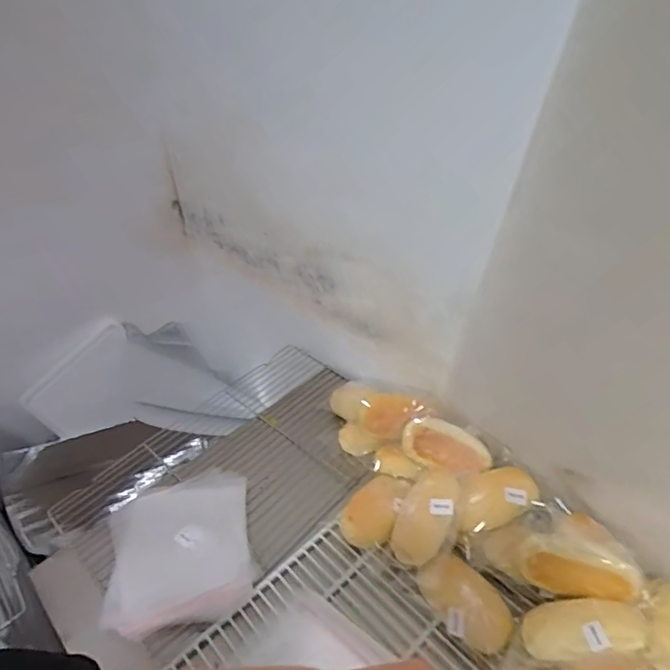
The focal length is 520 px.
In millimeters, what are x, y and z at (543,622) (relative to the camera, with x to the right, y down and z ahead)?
(237, 326, 593)

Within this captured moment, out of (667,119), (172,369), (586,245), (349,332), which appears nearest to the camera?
(667,119)

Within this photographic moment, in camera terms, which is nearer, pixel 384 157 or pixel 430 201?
pixel 384 157

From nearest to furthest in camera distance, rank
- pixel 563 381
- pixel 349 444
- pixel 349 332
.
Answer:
pixel 563 381 < pixel 349 444 < pixel 349 332

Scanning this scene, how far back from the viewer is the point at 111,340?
1.086 meters

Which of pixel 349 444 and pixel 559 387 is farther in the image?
pixel 349 444

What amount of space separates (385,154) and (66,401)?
2.570ft

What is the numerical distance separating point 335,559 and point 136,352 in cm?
63.2

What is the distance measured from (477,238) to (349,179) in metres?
0.321

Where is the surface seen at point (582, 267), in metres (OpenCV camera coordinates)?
(0.237, -0.065, 0.492)

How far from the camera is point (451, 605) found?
0.635m

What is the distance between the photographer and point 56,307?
1.138 meters

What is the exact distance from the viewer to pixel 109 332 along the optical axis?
1.094m

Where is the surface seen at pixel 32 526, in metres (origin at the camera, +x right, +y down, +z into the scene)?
(-0.621, 0.393, 1.071)

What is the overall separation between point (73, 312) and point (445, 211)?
834mm

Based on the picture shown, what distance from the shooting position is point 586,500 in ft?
2.179

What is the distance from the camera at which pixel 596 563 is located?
0.610m

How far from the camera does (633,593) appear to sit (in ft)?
1.926

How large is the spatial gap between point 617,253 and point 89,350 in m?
0.980

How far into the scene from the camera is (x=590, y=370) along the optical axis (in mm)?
539

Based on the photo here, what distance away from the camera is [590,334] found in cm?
52.1

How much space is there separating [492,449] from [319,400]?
0.322 meters
